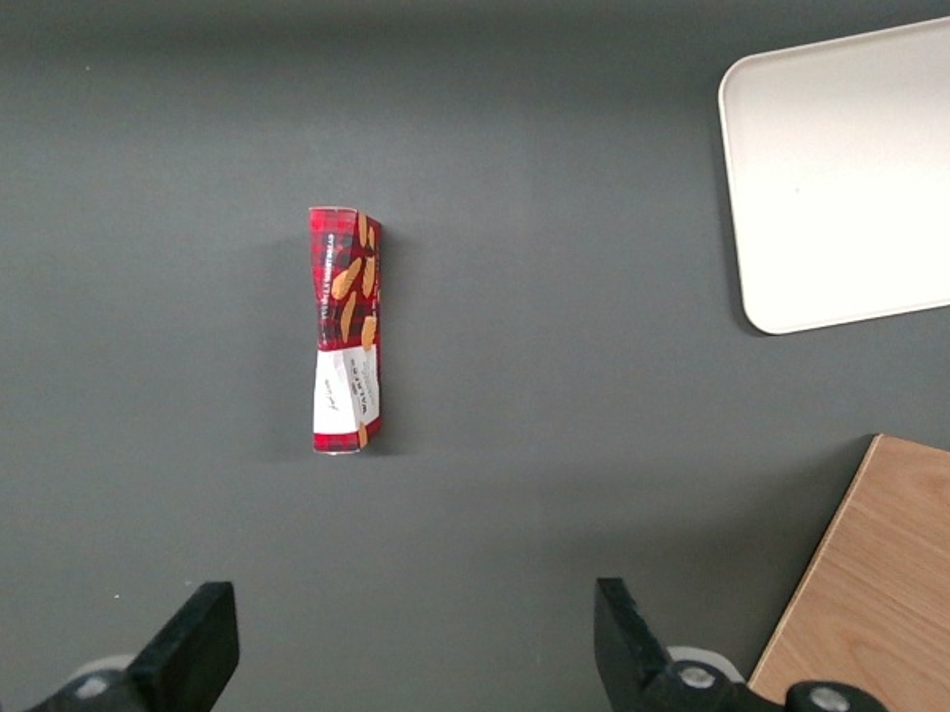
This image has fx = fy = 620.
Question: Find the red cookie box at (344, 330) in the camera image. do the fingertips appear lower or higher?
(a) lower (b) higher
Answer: (a) lower

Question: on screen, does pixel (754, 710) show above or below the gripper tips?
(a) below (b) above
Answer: (a) below

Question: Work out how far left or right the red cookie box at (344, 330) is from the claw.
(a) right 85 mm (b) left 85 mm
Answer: (b) left 85 mm

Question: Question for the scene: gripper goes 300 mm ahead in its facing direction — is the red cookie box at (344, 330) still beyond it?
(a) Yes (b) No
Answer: (a) Yes

